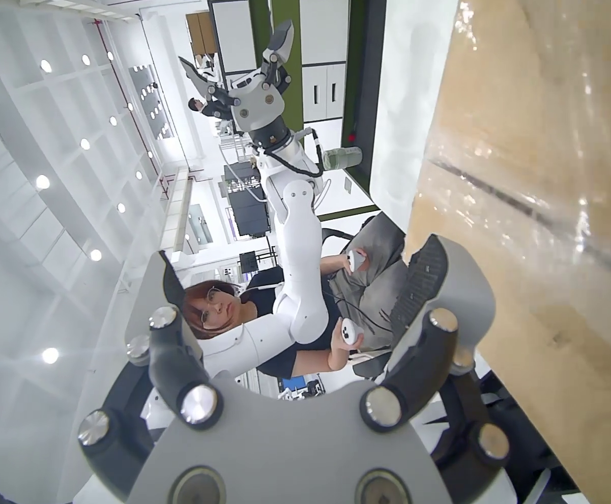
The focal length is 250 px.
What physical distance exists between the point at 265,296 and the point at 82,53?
7134 millimetres

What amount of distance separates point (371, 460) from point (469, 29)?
0.638 ft

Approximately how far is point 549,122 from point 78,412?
547.6cm

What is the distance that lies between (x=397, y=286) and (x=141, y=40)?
7.62 meters

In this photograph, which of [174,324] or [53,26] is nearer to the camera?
[174,324]

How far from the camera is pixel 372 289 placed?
825 mm

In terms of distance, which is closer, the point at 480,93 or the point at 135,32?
the point at 480,93

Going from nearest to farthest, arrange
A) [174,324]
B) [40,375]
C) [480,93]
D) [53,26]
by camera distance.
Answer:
[174,324], [480,93], [40,375], [53,26]

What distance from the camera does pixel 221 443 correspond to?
0.05 m

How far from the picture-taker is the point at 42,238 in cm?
349.0

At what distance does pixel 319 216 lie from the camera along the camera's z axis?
2.547ft

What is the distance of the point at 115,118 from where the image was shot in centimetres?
511.8

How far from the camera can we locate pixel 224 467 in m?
0.05

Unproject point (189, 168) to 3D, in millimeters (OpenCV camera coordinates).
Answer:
(-3038, -2153, 6005)

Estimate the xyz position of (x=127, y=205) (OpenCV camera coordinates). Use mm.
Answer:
(-4100, -1043, 5259)

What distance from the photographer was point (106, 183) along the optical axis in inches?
183.88

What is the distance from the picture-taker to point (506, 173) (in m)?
0.12

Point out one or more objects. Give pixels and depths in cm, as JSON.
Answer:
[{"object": "box", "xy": [533, 158], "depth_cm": 10.8}]
